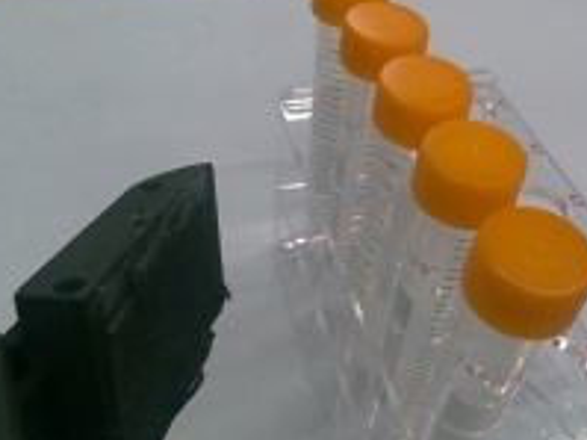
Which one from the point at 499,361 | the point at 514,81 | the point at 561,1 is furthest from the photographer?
the point at 561,1

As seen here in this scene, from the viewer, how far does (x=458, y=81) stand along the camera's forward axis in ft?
0.432

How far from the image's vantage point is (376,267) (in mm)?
157

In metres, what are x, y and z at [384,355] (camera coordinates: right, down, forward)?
(0.022, 0.031, 0.148)

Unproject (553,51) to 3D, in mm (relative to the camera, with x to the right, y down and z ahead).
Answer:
(158, -103, 368)

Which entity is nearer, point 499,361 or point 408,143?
point 499,361

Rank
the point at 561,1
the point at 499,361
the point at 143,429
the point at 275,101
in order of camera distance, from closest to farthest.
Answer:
the point at 143,429, the point at 499,361, the point at 275,101, the point at 561,1

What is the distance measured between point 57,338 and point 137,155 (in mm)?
234

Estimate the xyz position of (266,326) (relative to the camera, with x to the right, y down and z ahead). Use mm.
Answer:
(-8, 38, 234)

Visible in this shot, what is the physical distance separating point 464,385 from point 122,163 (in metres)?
0.206

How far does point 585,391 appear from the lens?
14.0cm

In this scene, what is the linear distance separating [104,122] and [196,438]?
0.527ft

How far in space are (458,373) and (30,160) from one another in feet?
0.739

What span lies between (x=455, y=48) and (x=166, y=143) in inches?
6.97

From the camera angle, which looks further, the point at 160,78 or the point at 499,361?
the point at 160,78

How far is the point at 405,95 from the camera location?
0.421 feet

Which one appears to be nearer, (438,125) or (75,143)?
(438,125)

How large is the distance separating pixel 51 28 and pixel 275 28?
0.388 ft

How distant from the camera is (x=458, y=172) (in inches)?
4.44

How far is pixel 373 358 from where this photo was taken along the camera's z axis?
0.485ft

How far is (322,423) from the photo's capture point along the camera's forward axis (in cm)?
20.9

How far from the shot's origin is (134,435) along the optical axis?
74 millimetres

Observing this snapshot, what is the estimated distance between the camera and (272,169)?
28.8cm
